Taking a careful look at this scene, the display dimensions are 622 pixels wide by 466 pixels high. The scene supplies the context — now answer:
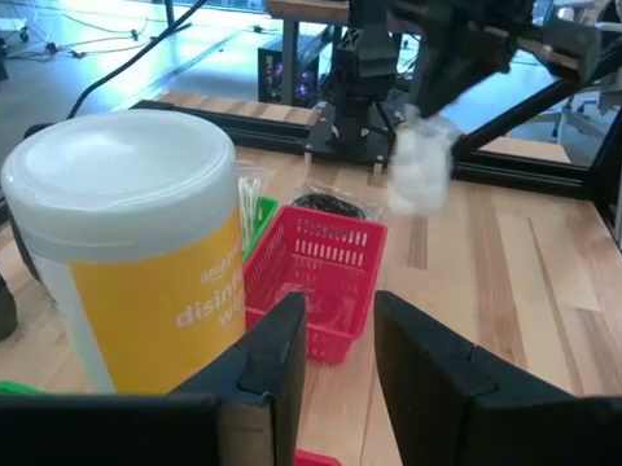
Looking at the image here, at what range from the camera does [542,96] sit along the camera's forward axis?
54.1 cm

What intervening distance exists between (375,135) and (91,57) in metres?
4.284

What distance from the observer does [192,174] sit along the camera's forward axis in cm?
18.9

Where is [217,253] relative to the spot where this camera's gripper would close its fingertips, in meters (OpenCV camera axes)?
(-0.056, -0.010, 0.101)

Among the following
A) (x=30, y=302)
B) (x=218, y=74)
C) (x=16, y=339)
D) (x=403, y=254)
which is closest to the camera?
(x=16, y=339)

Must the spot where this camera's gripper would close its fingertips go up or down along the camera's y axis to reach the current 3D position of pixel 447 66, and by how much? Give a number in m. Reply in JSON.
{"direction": "up", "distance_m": 0.154}

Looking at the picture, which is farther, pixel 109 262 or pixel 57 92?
pixel 57 92

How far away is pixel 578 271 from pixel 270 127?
0.498 metres

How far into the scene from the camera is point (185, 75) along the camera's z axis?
3467 millimetres

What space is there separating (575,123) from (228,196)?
336.5cm

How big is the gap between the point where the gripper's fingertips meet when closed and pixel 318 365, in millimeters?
272

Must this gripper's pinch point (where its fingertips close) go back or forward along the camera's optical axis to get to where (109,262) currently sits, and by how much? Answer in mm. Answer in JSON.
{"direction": "forward", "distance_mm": 69}

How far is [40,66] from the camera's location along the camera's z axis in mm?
3732

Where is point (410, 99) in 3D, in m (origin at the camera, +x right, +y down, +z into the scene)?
(0.085, -0.116, 0.363)

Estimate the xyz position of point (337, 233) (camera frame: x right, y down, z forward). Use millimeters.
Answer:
(28, 1, 447)

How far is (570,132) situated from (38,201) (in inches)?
136.03

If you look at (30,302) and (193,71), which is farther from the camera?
(193,71)

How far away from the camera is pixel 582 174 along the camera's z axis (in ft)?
2.038

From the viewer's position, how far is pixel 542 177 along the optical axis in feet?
2.030

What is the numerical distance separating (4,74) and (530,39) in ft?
14.161

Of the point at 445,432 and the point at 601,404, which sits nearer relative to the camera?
the point at 601,404

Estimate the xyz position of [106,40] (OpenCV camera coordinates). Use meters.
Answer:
(-2.139, -2.015, 4.357)

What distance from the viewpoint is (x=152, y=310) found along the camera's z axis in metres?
0.203

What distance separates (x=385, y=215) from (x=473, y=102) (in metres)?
3.045

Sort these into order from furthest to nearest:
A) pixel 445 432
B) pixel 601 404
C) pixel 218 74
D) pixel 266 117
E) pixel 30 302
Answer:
pixel 218 74 → pixel 266 117 → pixel 30 302 → pixel 445 432 → pixel 601 404

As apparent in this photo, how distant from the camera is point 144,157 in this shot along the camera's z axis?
0.199 metres

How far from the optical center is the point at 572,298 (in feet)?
1.459
